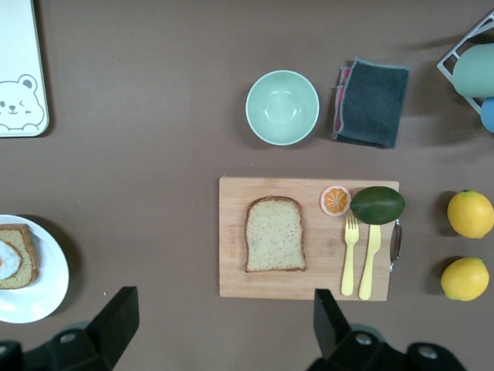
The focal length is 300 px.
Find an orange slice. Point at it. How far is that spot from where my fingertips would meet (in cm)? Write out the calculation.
Where the fingertips would meet: pixel (229, 295), depth: about 16.4 cm
Orange slice: pixel (335, 197), depth: about 54.6 cm
Forward = object depth - fingertip depth = 54.6 - 16.4 = 38.2 cm
Right of the fingertips: about 16.9 cm
Down from the fingertips: about -4.0 cm
Total distance = sqrt(forward^2 + right^2 + down^2) = sqrt(38.2^2 + 16.9^2 + (-4.0)^2) = 42.0 cm
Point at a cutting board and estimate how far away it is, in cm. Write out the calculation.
Location: (325, 231)
Edge pixels: (306, 299), (309, 179)
Size in pixels = sqrt((309 - 306)^2 + (299 - 179)^2) = 120 px
Actual size: about 23.8 cm
Depth = focal length * actual size / size in pixels = 300 * 23.8 / 120 = 59.5 cm
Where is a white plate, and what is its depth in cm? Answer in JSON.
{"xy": [26, 304], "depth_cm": 61.2}
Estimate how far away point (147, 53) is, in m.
0.53
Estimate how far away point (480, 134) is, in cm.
53.7
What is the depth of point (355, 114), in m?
0.51
